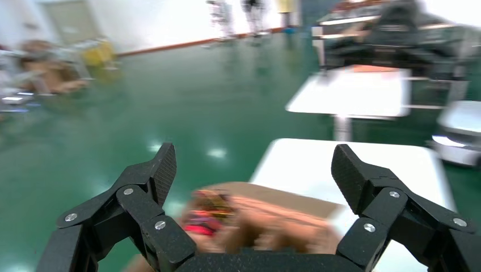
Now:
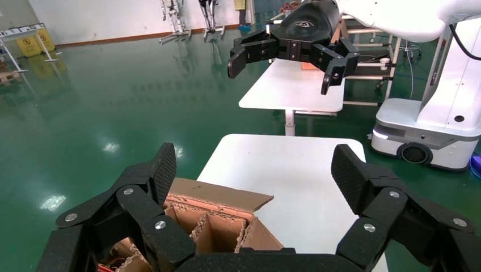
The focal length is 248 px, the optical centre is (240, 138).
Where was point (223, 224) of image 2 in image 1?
[293, 230]
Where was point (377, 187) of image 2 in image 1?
on the gripper
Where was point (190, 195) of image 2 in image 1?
[257, 199]
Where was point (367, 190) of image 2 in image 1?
on the gripper
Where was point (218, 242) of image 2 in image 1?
[285, 247]
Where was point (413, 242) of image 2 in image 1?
on the gripper
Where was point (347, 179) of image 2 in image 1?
on the gripper
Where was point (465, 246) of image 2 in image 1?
on the gripper
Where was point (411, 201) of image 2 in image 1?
on the gripper
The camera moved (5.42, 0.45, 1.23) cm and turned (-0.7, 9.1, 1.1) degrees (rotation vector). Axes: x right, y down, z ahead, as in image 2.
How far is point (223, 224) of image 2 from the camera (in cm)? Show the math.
Same point in image 1: (293, 230)
Lens distortion: small
With the camera's turn undone = (293, 230) rotated by (0.7, -9.1, -1.1) degrees = (254, 224)
Parallax in x = 254 - 223 = 31 px
Pixels from centre = 254 - 240 = 14 px
Depth = (focal length * move right - pixels from centre * move ahead) / parallax = (248 * 5.42 - 14 * 1.23) / 31 = (1344.16 - 17.22) / 31 = 1326.94 / 31 = 42.8 cm
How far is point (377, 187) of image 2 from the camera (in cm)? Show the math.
Same point in image 1: it moves with the camera, so can't triangulate
Estimated depth ≈ 11.4 cm
